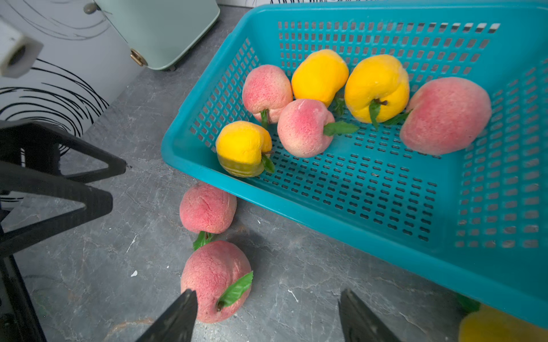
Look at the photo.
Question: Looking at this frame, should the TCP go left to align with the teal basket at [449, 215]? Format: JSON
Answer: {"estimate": false}

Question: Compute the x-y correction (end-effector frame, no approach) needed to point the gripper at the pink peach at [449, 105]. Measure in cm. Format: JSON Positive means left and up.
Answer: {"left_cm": -17.9, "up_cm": 5.7}

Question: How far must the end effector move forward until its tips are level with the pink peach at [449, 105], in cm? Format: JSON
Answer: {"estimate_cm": 13.6}

